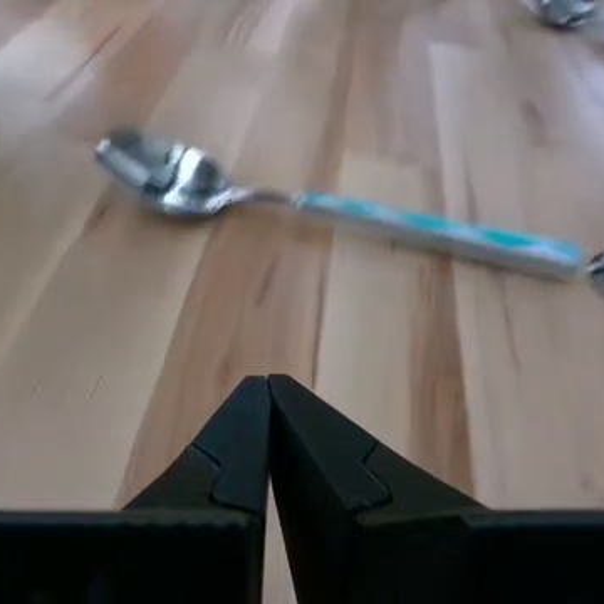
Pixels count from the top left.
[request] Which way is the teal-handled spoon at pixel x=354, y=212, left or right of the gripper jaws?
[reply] right
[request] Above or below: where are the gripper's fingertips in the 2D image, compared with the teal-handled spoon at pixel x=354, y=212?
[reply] below
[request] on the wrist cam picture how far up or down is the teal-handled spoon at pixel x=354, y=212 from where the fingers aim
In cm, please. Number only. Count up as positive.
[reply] 2.0
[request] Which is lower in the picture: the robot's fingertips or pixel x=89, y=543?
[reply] pixel x=89, y=543
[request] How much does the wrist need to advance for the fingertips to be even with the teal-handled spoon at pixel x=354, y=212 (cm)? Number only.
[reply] 10.3
